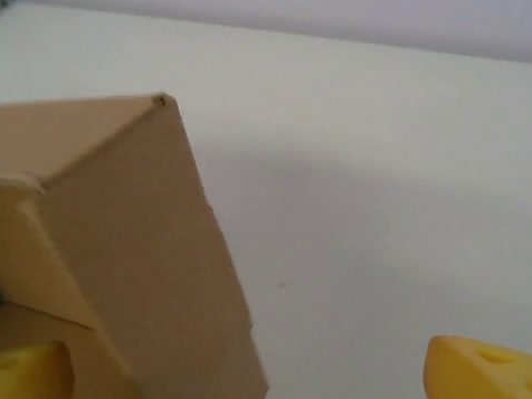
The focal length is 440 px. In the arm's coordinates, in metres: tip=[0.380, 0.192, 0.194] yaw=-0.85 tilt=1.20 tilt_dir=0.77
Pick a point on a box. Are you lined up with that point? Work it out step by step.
Box: at (75, 201)
Spot straight below the gripper: below the picture
Gap right in the picture ≈ -0.024 m
Gap up in the picture ≈ 0.013 m
Picture right, in the arm's axes = (cos(yaw), sin(yaw)) = (cos(-0.85), sin(-0.85)) = (0.660, -0.751)
Picture up, in the arm's axes = (-sin(yaw), cos(yaw)) = (0.751, 0.660)
Move = gap right · picture right + gap up · picture up = -0.024 · (0.660, -0.751) + 0.013 · (0.751, 0.660) = (-0.006, 0.027) m
Goal = tip + move = (0.380, 0.192) + (-0.006, 0.027) = (0.374, 0.219) m
Length of the move = √((-0.006)² + 0.027²) = 0.028 m
Lined up (within 0.02 m)? 0.028 ≥ 0.02, so no
